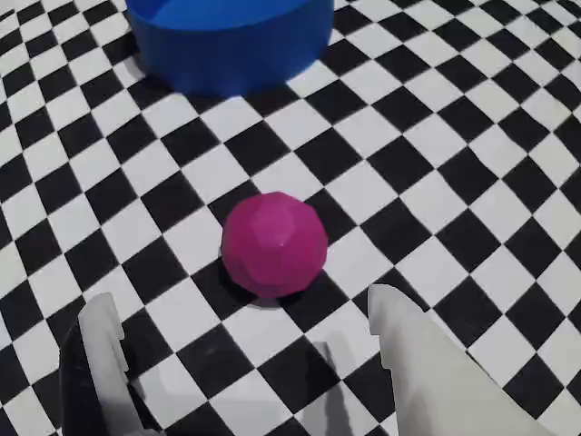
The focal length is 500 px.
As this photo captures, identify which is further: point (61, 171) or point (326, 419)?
point (61, 171)

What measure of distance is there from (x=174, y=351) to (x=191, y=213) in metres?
0.053

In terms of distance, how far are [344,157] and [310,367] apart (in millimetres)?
82

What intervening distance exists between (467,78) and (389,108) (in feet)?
0.147

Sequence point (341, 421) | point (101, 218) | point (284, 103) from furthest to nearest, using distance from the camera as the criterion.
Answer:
point (284, 103)
point (101, 218)
point (341, 421)

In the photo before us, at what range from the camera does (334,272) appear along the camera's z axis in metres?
0.174

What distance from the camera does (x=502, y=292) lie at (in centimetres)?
17.2

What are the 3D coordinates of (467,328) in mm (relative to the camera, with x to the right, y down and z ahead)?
(50, 40, 166)

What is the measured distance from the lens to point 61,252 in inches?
6.75

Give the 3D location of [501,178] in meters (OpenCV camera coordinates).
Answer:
(0.072, -0.015, 0.194)

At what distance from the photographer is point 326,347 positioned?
0.161 m

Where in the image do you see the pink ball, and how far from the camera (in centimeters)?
(274, 243), 14.4 centimeters

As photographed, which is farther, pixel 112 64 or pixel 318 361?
pixel 112 64

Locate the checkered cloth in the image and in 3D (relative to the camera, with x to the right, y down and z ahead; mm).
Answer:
(436, 163), at (44, -20, 195)

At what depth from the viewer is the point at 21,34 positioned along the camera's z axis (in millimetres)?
223

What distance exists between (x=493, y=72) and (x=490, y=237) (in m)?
0.089

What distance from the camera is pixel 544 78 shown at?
0.221 m

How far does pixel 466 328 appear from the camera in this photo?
16.6cm

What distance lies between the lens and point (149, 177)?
0.188 meters
